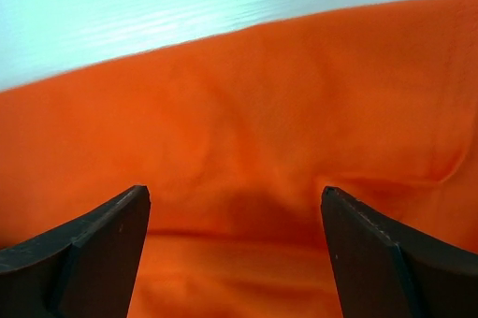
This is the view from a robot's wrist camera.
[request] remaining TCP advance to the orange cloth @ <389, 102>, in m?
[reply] 0.050 meters.
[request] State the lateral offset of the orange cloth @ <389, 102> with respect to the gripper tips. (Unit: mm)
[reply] 75 millimeters to the right.
